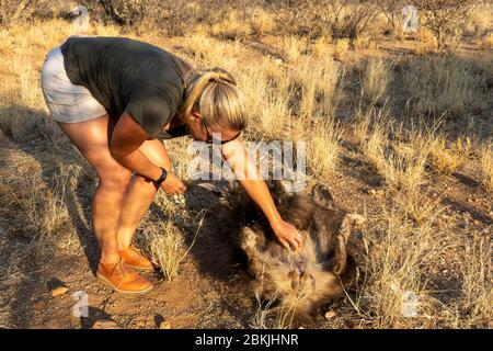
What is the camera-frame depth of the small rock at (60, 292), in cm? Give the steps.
Opposite edges: (51, 293), (68, 289)
Physical size parallel to the image plane: about 10.6 cm
Size in pixels = sqrt((68 - 51)^2 + (293 - 289)^2) = 17 px
Focal length: about 490 px
Depth = focal length * physical size / size in pixels = 490 * 10.6 / 17 = 305.5 cm
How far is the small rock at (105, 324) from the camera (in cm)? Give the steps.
Opposite edges: (91, 326), (121, 326)
Physical size parallel to the image plane: about 15.2 cm
Size in pixels = 121 - 91 = 30 px
Depth = focal length * physical size / size in pixels = 490 * 15.2 / 30 = 248.3 cm
